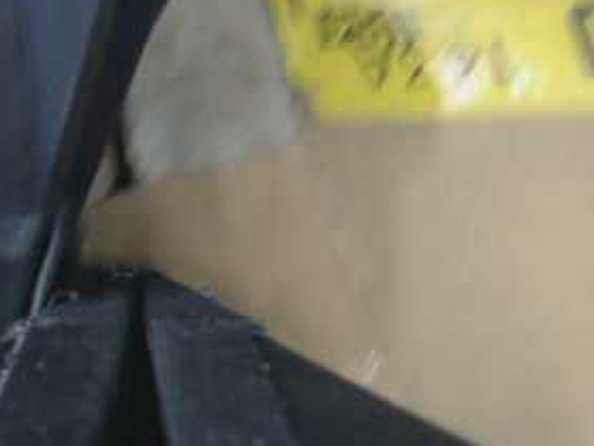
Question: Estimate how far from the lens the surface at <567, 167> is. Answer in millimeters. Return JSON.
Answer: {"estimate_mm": 191}

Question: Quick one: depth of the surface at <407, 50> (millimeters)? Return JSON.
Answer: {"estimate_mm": 198}

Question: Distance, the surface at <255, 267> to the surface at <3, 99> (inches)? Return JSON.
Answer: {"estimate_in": 1.9}

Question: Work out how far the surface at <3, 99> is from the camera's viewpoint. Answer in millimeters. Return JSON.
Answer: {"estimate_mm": 134}

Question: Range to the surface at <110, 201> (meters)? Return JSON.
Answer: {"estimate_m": 0.177}

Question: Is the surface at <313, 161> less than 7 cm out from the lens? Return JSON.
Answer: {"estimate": false}

